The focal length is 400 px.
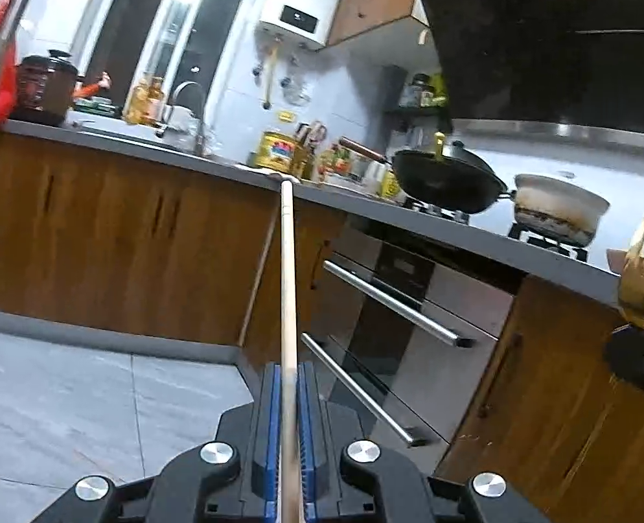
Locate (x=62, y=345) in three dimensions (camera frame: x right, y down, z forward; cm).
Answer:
(-97.2, 30.9, 124.7)

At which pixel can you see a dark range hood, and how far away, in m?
(550, 43), 0.912 m

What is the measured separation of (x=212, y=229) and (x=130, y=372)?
1.994 feet

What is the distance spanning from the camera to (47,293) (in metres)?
1.177

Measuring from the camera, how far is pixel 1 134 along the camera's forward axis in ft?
3.152

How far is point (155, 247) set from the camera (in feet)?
4.361

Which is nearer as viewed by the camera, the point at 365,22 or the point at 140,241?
the point at 140,241

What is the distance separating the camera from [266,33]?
1.780 m

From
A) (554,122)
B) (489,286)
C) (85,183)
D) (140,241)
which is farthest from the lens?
(140,241)

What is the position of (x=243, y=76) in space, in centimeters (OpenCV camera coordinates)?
(-37.7, -93.2, 182.4)

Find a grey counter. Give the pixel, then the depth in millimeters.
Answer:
(550,269), 519 millimeters

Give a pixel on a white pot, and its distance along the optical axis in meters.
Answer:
[560, 205], 0.742 meters

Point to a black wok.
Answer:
(446, 179)

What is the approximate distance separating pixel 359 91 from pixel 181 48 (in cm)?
94.0

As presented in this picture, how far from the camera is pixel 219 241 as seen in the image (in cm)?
143.7

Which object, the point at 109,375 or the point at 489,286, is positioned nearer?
the point at 489,286

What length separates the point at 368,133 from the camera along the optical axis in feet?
6.279

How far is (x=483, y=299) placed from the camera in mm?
650

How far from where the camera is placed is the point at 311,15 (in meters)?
1.718

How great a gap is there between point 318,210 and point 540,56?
0.877 metres

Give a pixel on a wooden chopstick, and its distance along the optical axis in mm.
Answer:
(287, 308), 146 mm

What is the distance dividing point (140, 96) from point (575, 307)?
1.888 meters
